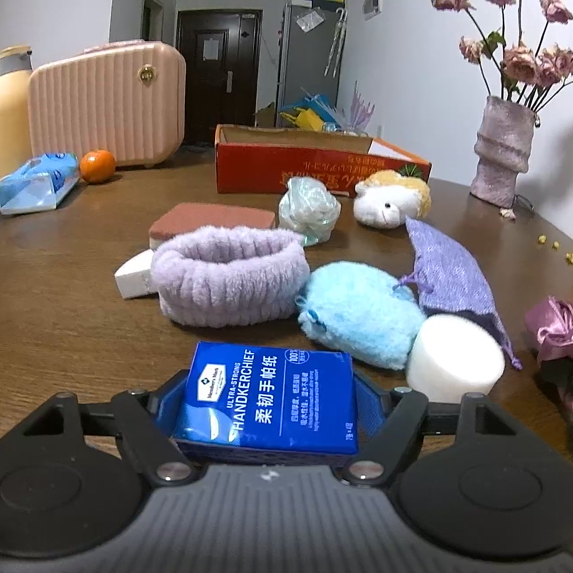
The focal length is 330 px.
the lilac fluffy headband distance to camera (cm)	18.0
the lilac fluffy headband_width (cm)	6.4
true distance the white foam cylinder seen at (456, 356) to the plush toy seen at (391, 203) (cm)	23.7
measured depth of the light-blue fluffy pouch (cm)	18.5
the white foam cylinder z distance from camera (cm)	16.0
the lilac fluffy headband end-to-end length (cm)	9.5
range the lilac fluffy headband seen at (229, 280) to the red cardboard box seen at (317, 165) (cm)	31.3
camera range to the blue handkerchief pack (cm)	12.6
